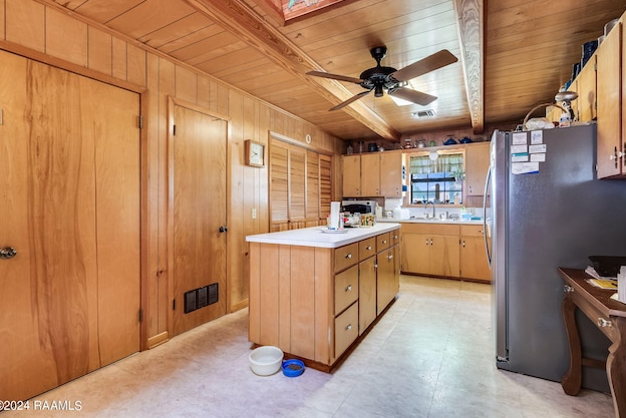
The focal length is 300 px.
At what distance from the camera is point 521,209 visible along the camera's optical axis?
204cm

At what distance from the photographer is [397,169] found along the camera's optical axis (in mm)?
5269

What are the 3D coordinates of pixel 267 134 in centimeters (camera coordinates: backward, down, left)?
(-376, -94, 58)

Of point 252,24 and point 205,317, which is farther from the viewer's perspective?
point 205,317

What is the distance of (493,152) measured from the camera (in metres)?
2.25

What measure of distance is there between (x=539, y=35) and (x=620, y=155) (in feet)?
4.24

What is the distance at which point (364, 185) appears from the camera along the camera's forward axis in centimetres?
559

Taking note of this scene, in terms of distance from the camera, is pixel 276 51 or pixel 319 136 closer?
pixel 276 51

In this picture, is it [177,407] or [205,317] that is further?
[205,317]

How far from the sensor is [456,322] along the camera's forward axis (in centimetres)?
292

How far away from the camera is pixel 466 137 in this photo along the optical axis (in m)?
4.85

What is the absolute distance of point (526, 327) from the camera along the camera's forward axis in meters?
2.02

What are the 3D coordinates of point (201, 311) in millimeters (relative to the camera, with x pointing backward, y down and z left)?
(-2858, 991, 1081)

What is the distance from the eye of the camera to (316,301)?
206cm

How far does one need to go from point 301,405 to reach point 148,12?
2.66 m

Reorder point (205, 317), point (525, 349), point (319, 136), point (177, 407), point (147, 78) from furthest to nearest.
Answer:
1. point (319, 136)
2. point (205, 317)
3. point (147, 78)
4. point (525, 349)
5. point (177, 407)

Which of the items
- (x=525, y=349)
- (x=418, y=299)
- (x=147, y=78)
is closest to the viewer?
(x=525, y=349)

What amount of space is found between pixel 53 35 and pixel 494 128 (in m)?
5.41

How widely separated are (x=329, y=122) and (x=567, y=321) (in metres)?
3.69

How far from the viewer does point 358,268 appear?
8.01ft

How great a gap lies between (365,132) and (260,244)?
3.64 m

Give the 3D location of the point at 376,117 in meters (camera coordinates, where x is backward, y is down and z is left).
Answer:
(-4.36, -1.34, -0.94)

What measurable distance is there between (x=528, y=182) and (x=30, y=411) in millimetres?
3353
